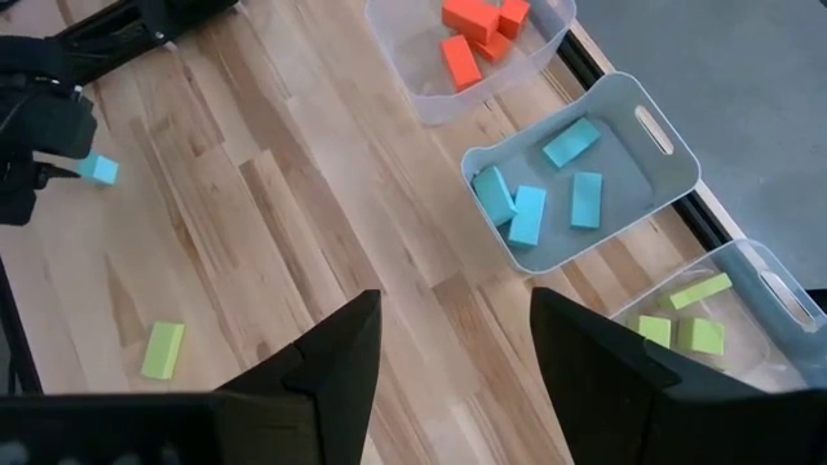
What length does the green block seen at 168,331 have, in mm? -> ~59 mm
Find the depth of the light blue rectangular block seen at 587,186. Measure in mm. -> ~454 mm
Estimate the camera's range to the green block seen at 168,331. Measure in mm. -> ~467 mm
